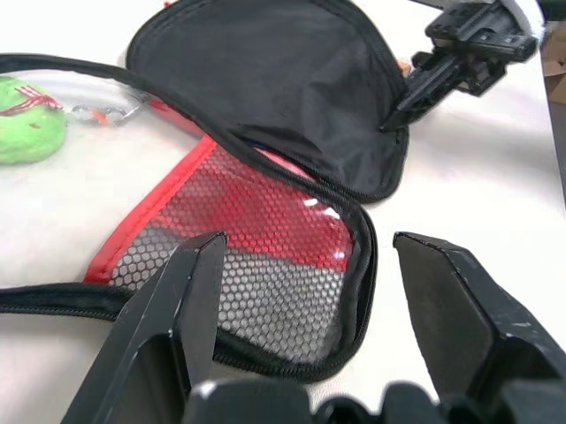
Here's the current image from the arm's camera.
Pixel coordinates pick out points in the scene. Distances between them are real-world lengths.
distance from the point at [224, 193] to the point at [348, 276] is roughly 8.0 centimeters
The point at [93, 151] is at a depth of 20.7 centimeters.
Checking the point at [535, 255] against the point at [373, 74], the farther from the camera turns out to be the point at [373, 74].
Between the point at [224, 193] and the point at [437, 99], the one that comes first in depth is the point at [224, 193].
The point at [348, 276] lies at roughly 17.9 centimeters from the camera.
